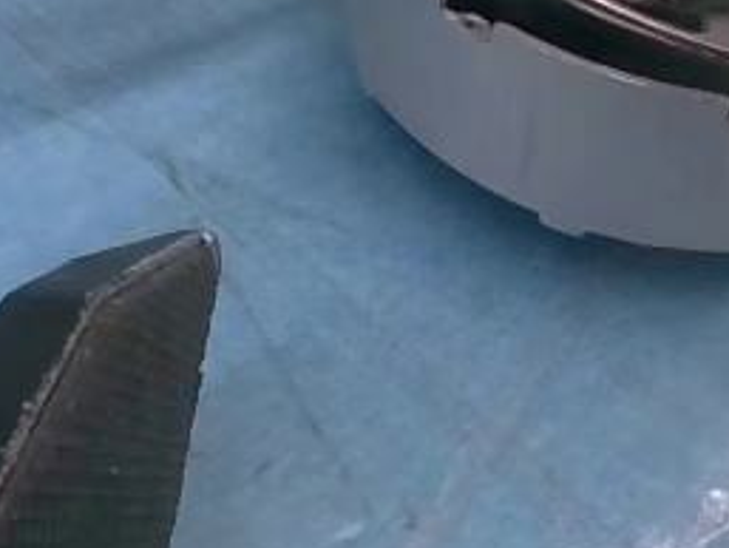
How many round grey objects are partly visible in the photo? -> Just one.
How much distance separates the camera from the point near 656,129? In inches, please. -> ~4.9 inches.
Give the range difference of the spot at 38,126 relative to the spot at 97,418. In inches, please. -> ~3.0 inches.
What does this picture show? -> A dark, pointed gripper tip reaches in from the lower left over a worn blue surface, with part of a round, pale grey object with a shiny dark top at the upper right.
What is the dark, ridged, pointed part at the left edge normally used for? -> It looks like a gripper finger, used for grasping and holding objects.
